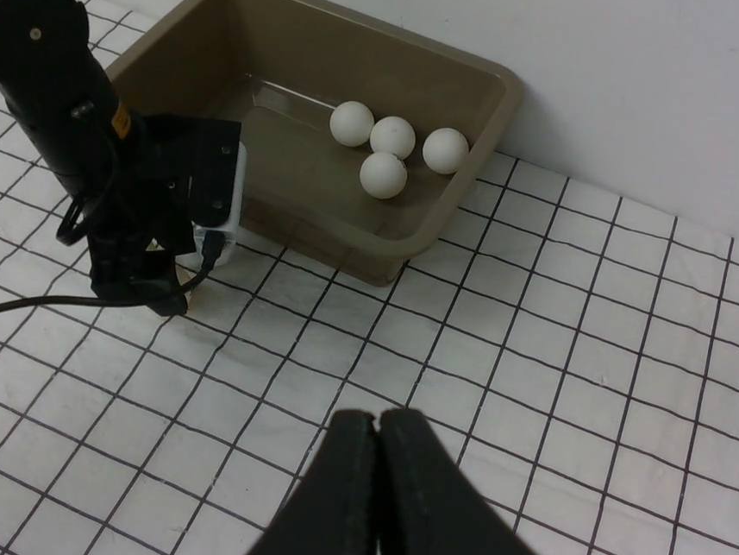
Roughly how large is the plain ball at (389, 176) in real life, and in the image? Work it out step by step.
True size ~ 4.0 cm
Opposite edges: (360, 176), (407, 176)
Size in the image = 407 - 360 = 47 px
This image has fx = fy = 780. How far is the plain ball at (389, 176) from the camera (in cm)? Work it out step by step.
Distance from the camera = focal length * true size / size in the image = 780 * 4.0 / 47 = 66.4 cm
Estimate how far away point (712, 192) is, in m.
0.652
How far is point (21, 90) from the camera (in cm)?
39.1
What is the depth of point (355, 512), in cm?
8.6
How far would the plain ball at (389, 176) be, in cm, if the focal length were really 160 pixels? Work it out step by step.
Distance from the camera = focal length * true size / size in the image = 160 * 4.0 / 47 = 13.6 cm
